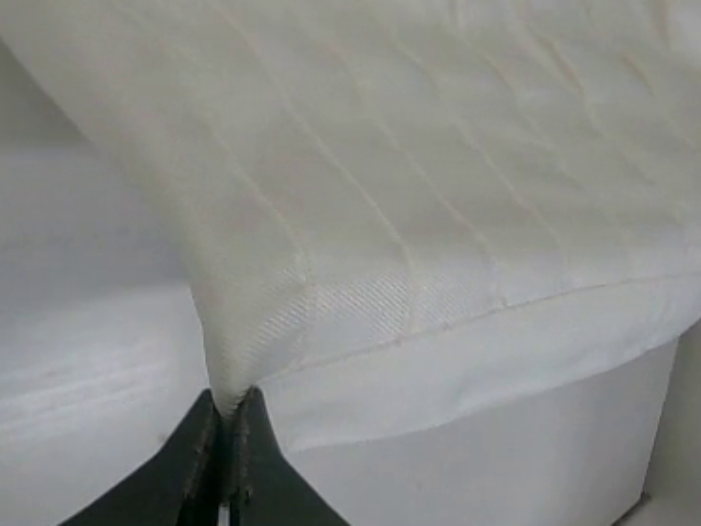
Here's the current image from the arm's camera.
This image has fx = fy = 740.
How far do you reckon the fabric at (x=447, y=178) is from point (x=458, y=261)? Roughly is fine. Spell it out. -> Forty-four millimetres
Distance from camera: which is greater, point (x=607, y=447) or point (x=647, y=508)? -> Point (x=647, y=508)
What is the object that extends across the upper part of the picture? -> A piece of fabric
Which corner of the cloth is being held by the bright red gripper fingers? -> The gripper fingers holding the cloth are not bright red; they are dark, nearly black.
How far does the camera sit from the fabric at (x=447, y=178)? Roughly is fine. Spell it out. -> Two hundred thirty-five millimetres
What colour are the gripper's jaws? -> Black
